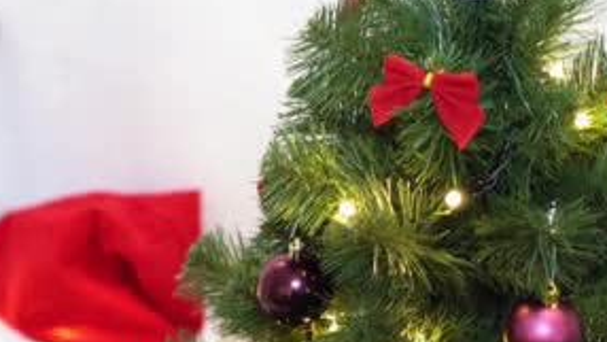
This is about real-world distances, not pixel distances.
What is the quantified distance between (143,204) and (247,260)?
492 millimetres

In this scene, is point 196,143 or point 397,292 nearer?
point 397,292

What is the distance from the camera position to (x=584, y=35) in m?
1.07

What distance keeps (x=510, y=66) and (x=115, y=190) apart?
2.75 feet

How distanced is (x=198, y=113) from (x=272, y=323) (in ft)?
1.81

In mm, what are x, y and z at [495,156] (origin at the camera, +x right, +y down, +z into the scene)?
(133, -10, 988)

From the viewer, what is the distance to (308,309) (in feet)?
3.47

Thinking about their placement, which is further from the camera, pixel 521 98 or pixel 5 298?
pixel 5 298

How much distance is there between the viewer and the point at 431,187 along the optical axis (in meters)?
0.99

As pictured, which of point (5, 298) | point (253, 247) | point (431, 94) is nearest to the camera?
point (431, 94)

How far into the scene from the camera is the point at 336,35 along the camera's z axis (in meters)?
1.01

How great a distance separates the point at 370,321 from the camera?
1007mm

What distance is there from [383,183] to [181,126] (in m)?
0.69

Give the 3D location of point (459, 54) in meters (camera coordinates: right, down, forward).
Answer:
(0.11, -0.08, 0.97)

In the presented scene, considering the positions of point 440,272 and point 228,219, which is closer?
point 440,272

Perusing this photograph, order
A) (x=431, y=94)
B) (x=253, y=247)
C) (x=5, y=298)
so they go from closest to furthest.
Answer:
(x=431, y=94)
(x=253, y=247)
(x=5, y=298)

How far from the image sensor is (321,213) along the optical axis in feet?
3.30

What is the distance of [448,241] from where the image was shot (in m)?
1.00

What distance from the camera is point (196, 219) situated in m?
1.63

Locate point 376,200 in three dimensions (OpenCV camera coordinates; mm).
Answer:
(50, 20, 970)

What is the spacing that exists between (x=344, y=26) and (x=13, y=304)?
0.69 m

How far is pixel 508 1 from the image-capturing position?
0.98 m

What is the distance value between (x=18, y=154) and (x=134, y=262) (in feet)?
0.94
